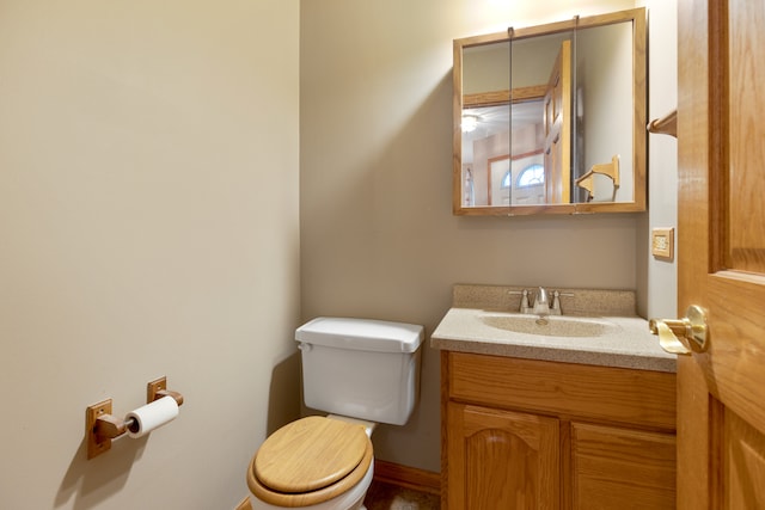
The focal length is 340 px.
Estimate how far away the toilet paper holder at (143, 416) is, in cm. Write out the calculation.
Edges: (85, 440), (183, 397)
True size ≈ 27.3 cm
Apparent size = √((183 - 85)² + (440 - 397)²) = 107 px
Distance = focal length × true size / apparent size = 340 × 27.3 / 107 = 86.7 cm
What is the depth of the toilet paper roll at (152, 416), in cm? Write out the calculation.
Edges: (126, 433), (179, 406)
True size ≈ 15.7 cm
Apparent size = √((179 - 126)² + (433 - 406)²) = 59 px
Distance = focal length × true size / apparent size = 340 × 15.7 / 59 = 90.5 cm
